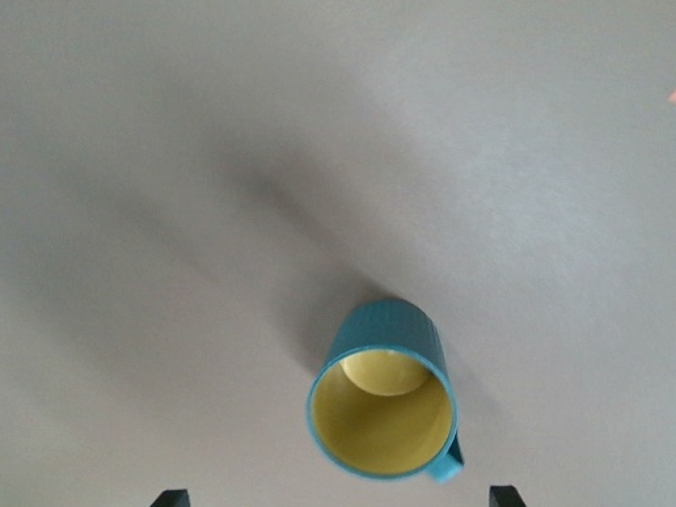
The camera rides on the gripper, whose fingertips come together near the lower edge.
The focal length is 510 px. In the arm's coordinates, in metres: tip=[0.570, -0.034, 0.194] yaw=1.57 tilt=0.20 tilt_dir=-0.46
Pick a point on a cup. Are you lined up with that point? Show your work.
Cup: pixel (380, 404)
Going straight down, the gripper lands at: (379, 317)
Gap right in the picture: about 0.002 m
Gap up in the picture: about -0.059 m
Picture right, in the arm's axes = (cos(yaw), sin(yaw)) = (cos(1.57), sin(1.57)) = (0.001, 1.000)
Picture up, in the arm's axes = (-sin(yaw), cos(yaw)) = (-1.000, 0.001)
Move = gap right * picture right + gap up * picture up = 0.002 * (0.001, 1.000) + (-0.059) * (-1.000, 0.001) = (0.059, 0.002) m
Goal = tip + move = (0.570, -0.034) + (0.059, 0.002) = (0.629, -0.032) m
Distance to move = sqrt(0.059^2 + 0.002^2) = 0.059 m
Lined up (within 0.02 m)? 0.059 >= 0.02, so no
